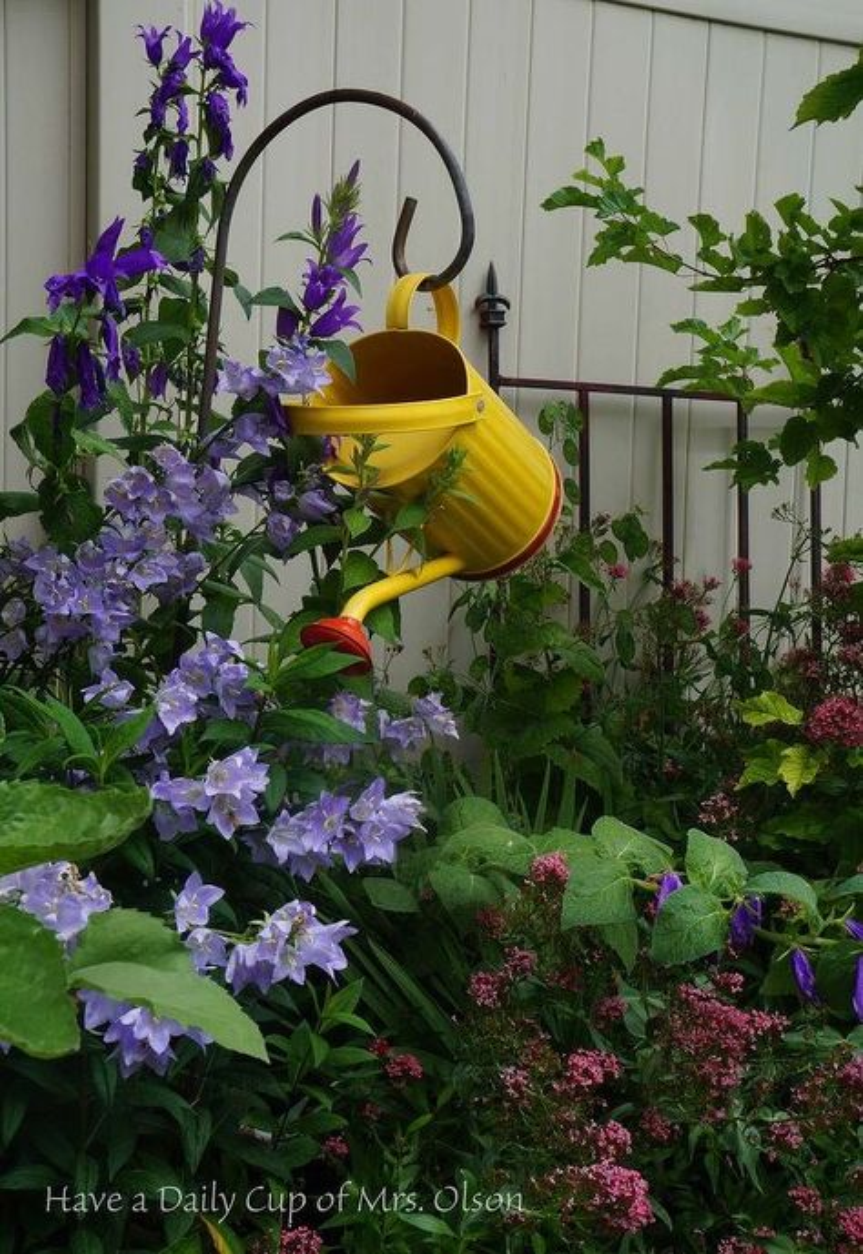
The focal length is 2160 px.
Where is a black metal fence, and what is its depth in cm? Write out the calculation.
Position in the image: (665, 399)
Edges: (476, 304), (818, 625)
Span in pixels = √((818 - 476)² + (625 - 304)²) = 469 px
Physical span ≈ 56.5 cm
Depth = focal length × physical span / span in pixels = 2160 × 56.5 / 469 = 260.2 cm
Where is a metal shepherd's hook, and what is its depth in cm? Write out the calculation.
Position in the image: (399, 230)
Edges: (199, 415), (432, 128)
Span in pixels = √((432 - 199)² + (415 - 128)²) = 370 px
Physical span ≈ 35.1 cm
Depth = focal length × physical span / span in pixels = 2160 × 35.1 / 370 = 204.9 cm
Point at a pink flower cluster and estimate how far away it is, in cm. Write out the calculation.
Position in the image: (716, 1040)
Edges: (703, 989), (721, 1114)
Span in pixels = √((721 - 703)² + (1114 - 989)²) = 126 px
Physical span ≈ 10.3 cm
Depth = focal length × physical span / span in pixels = 2160 × 10.3 / 126 = 176.6 cm
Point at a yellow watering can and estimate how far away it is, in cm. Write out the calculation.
Position in the image: (419, 446)
Edges: (405, 275), (448, 574)
Span in pixels = √((448 - 405)² + (574 - 275)²) = 302 px
Physical span ≈ 29.3 cm
Depth = focal length × physical span / span in pixels = 2160 × 29.3 / 302 = 209.6 cm
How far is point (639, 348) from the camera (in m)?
2.734
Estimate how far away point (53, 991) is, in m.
1.139
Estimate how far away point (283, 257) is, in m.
2.493
